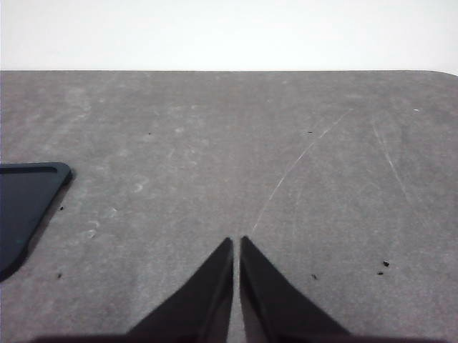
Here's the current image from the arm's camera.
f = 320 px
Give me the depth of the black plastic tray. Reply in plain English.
Relative to the camera, the black plastic tray sits at a depth of 32.7 centimeters.
